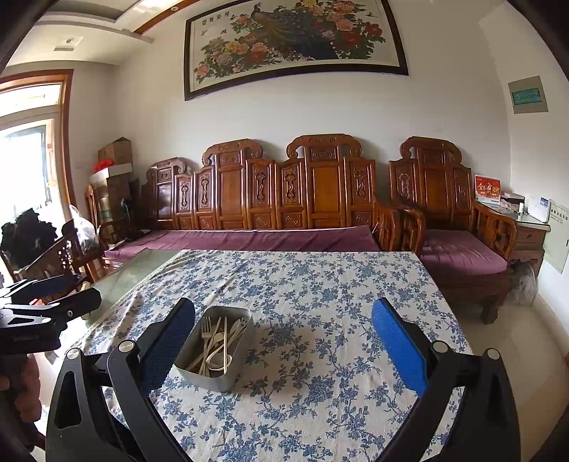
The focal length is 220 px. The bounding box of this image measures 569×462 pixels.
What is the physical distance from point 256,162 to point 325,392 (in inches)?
59.26

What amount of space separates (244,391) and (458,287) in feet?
3.395

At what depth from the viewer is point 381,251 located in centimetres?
112.5

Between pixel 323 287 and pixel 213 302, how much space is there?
0.337m

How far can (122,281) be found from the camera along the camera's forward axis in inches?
29.54

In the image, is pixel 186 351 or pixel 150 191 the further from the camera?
pixel 150 191

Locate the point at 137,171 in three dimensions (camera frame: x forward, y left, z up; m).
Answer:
(1.864, 1.544, 0.720)

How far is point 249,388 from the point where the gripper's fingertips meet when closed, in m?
0.336

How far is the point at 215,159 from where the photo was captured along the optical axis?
5.270 feet

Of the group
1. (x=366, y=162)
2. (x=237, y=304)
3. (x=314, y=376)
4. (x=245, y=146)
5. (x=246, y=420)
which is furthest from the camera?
(x=245, y=146)

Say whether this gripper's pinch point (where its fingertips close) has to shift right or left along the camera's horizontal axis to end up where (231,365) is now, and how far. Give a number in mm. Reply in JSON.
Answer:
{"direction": "left", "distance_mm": 97}

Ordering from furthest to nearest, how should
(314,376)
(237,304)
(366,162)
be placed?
(366,162) > (237,304) > (314,376)

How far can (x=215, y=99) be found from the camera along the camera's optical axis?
147.0cm

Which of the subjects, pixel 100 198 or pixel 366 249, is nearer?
pixel 366 249

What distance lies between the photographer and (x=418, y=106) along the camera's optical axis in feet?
3.769

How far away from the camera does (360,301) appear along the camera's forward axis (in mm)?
567

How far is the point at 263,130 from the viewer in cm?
149.3

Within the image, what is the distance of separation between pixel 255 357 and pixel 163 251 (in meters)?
0.867

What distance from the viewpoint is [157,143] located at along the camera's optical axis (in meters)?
1.713

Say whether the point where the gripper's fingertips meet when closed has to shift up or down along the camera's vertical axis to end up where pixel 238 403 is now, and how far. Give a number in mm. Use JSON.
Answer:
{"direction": "down", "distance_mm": 263}

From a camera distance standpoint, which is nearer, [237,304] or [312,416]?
[312,416]

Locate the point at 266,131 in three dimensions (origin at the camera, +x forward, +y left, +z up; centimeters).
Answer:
(149.1, 12.4, 80.9)

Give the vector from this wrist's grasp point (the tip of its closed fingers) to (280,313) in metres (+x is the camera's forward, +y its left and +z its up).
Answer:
(0.429, 0.007, -0.160)

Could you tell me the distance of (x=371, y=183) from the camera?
1367 millimetres

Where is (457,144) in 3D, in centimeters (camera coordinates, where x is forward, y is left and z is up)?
(114.7, -131.9, 72.0)

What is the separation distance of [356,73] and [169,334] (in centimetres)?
175.9

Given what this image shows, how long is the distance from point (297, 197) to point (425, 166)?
959 millimetres
